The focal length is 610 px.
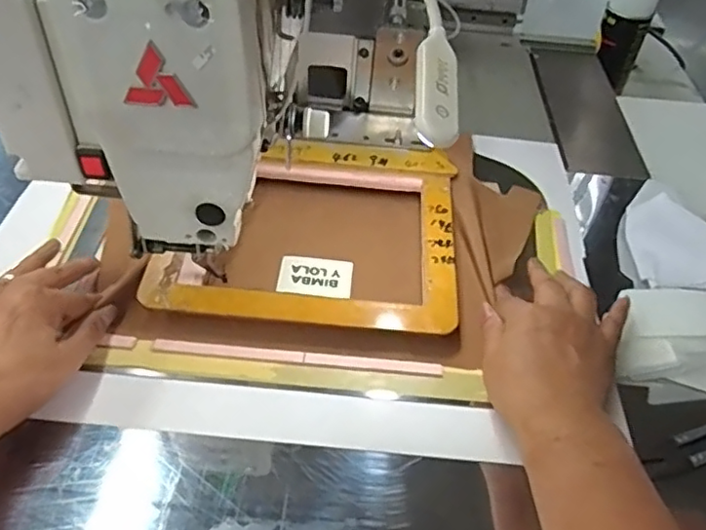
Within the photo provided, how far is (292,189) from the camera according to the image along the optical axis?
57.5 cm

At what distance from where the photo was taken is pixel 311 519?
0.368m

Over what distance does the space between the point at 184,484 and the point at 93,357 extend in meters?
0.118

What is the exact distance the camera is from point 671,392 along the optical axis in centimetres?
47.7

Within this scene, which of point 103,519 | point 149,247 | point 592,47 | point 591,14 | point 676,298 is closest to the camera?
point 103,519

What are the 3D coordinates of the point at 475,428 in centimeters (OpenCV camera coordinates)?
(8.3, 11.1, 41.5)

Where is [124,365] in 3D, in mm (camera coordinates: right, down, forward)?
(-162, 71, 433)

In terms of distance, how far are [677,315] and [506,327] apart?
0.523 feet

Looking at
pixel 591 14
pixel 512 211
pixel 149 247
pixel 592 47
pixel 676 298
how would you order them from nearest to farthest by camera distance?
1. pixel 149 247
2. pixel 676 298
3. pixel 512 211
4. pixel 592 47
5. pixel 591 14

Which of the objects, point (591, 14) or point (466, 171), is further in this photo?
point (591, 14)

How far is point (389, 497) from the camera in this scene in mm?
379

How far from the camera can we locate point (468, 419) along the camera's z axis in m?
0.421

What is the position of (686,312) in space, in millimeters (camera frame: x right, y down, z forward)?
(261, 37, 479)

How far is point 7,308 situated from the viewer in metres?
0.381

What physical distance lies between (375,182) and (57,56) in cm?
30.3

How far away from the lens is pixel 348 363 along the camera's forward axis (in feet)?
1.468

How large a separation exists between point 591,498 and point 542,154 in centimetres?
41.0

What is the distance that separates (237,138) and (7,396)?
7.91 inches

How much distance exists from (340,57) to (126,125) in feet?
0.997

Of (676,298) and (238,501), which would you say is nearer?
(238,501)

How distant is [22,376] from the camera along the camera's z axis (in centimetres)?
36.4

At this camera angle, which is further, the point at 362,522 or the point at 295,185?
the point at 295,185

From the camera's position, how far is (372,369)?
44.7 cm
